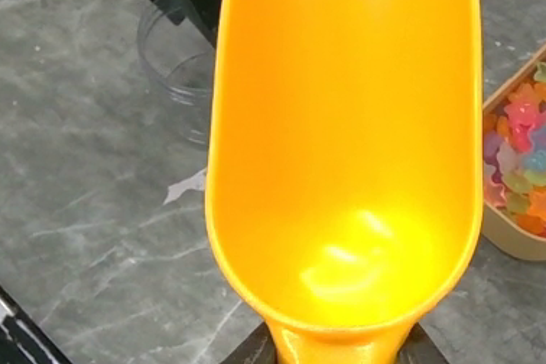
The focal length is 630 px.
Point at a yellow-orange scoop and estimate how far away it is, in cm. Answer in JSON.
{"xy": [341, 201], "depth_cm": 15.5}
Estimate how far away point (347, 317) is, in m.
0.14
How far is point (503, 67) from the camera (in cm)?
45.8
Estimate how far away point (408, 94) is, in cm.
15.0
